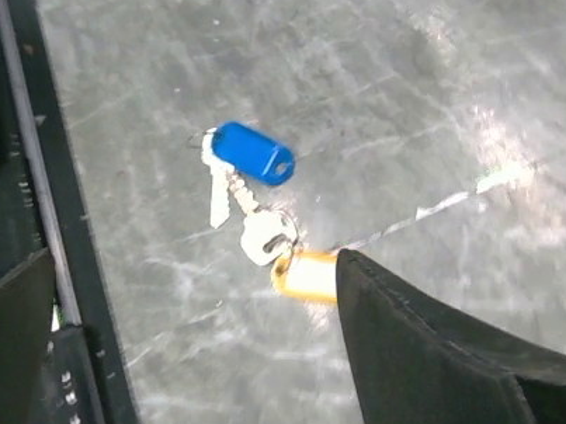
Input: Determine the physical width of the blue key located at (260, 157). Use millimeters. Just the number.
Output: 22
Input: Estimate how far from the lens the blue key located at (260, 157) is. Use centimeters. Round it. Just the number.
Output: 28
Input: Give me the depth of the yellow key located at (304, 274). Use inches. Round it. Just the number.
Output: 10
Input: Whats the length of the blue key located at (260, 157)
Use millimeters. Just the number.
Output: 48
